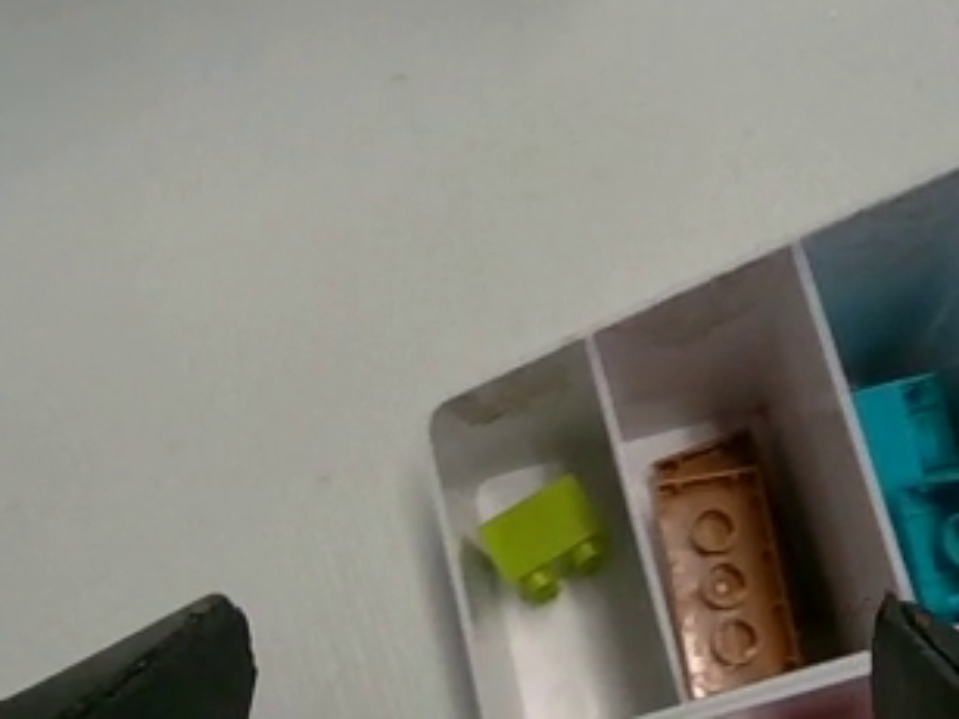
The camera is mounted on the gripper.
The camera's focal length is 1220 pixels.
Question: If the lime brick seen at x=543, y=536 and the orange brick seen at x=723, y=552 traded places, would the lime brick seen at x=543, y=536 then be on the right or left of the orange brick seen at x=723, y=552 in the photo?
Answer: right

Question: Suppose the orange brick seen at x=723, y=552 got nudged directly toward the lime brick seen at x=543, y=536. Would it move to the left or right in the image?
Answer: left

